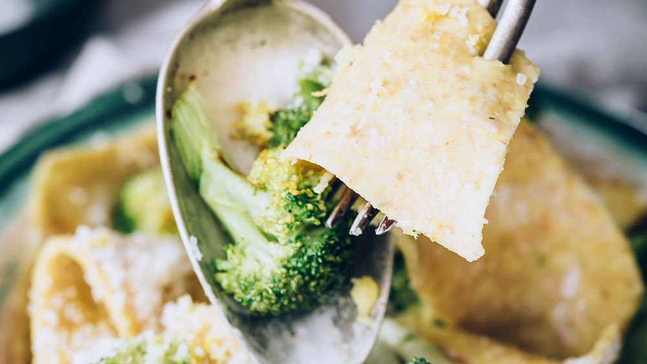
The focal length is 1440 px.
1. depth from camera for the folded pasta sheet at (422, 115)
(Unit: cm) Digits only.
24.3
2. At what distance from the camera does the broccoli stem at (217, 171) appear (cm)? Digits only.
27.2
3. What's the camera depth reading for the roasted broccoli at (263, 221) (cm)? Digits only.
26.3
